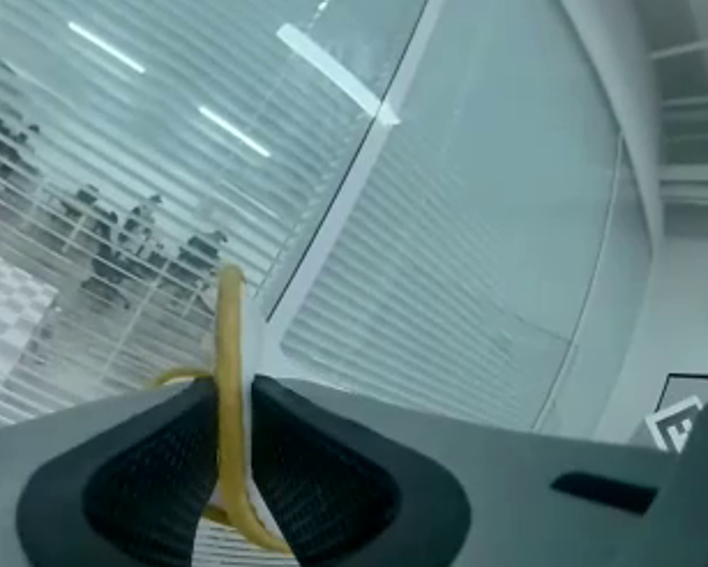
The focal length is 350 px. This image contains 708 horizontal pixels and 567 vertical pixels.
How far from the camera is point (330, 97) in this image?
1.612 ft

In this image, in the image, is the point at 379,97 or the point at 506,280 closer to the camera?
the point at 379,97

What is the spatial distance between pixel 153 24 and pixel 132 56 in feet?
0.178

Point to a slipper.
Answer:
[227,351]

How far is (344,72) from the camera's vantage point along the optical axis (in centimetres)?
49.7

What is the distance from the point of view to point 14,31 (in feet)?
0.645

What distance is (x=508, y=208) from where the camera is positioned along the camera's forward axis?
0.842m

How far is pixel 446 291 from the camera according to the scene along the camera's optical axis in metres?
0.749

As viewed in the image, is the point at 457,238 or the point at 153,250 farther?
the point at 457,238

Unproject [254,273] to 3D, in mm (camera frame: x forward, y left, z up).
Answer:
(482, 137, 12)

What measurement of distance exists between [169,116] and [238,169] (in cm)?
11.8

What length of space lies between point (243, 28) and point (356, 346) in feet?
1.772

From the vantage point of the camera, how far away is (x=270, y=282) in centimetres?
49.8

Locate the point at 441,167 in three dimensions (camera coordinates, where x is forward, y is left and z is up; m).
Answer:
(0.672, -0.175, 0.214)

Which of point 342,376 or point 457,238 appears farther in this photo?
point 457,238

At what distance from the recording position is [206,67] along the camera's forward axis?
0.365 m

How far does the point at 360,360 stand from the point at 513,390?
63.7 centimetres

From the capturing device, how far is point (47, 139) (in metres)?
0.264

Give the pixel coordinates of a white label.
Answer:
(231, 558)
